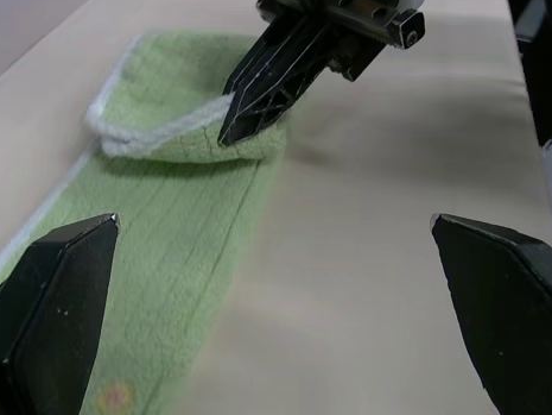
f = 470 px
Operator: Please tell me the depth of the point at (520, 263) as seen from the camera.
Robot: 0.076 metres
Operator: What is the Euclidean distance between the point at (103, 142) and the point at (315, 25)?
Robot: 0.133 metres
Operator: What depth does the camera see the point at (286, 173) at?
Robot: 0.275 metres
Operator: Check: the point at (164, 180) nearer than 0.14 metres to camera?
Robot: No
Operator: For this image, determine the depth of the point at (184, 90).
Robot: 0.307 metres
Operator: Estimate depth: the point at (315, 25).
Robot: 0.234 metres
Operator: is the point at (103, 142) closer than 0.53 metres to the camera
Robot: Yes
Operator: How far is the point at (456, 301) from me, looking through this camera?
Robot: 0.099 metres
